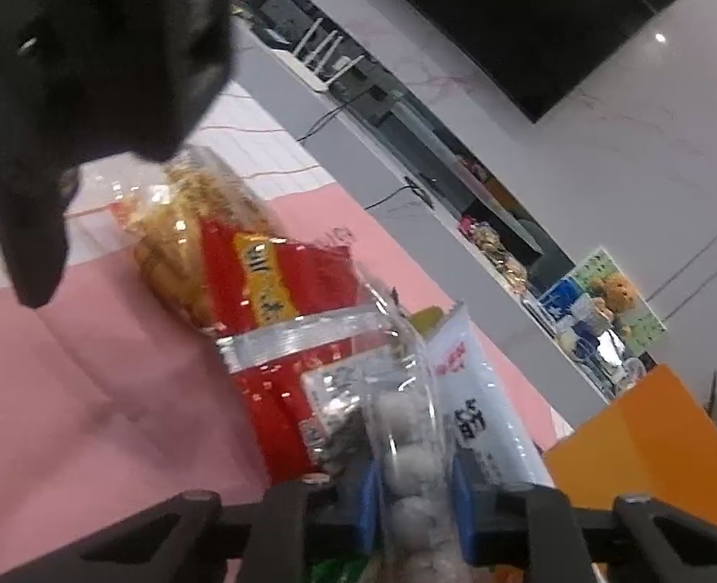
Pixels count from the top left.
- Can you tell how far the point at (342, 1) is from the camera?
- 159.7 cm
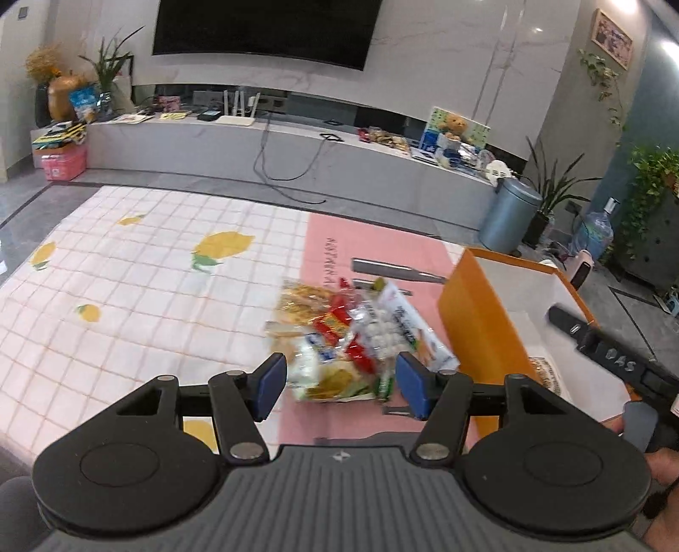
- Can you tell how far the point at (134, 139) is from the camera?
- 134.4 cm
